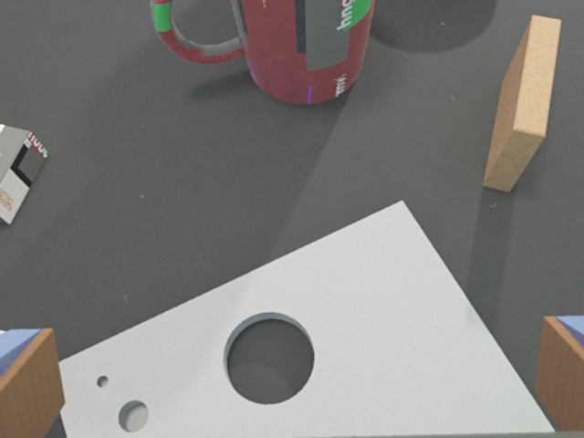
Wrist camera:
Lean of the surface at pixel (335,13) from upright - 1°
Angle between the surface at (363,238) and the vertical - 90°
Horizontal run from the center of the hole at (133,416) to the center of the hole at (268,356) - 0.06m
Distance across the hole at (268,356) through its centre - 0.04m
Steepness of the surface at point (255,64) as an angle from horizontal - 85°
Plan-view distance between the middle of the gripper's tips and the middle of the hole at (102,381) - 0.09m
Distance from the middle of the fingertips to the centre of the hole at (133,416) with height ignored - 0.08m
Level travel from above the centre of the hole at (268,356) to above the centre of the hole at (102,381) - 0.07m
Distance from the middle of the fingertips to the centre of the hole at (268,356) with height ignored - 0.03m
